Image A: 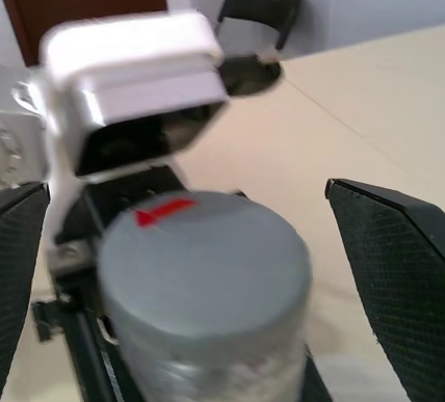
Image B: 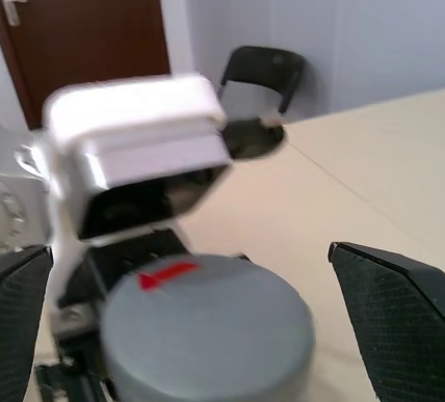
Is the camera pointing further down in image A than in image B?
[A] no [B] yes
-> B
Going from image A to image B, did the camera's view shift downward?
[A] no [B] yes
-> A
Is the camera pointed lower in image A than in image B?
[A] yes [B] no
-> A
